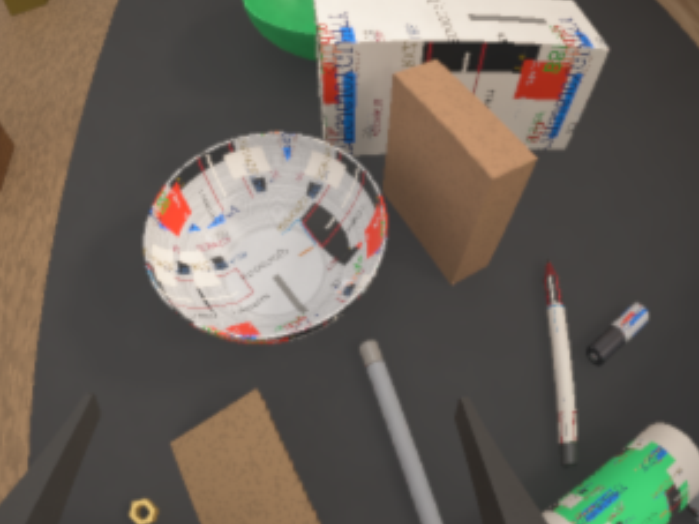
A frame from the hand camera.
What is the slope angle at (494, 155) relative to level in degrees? 1 deg
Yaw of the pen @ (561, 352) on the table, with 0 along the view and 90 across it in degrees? 1 deg
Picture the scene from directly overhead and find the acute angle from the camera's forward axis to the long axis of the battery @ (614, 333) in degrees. 55 deg
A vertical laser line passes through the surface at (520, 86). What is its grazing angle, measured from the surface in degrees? 0 deg
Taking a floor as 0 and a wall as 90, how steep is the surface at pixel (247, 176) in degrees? 57 deg
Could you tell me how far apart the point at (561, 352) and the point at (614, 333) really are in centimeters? 3.8 centimetres
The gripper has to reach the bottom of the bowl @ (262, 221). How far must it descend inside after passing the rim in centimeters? 5.1 centimetres
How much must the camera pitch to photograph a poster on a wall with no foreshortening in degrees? 60 deg
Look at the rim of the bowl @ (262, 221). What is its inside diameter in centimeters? 12.6 centimetres
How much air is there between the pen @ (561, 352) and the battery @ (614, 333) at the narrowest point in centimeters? 1.2 centimetres
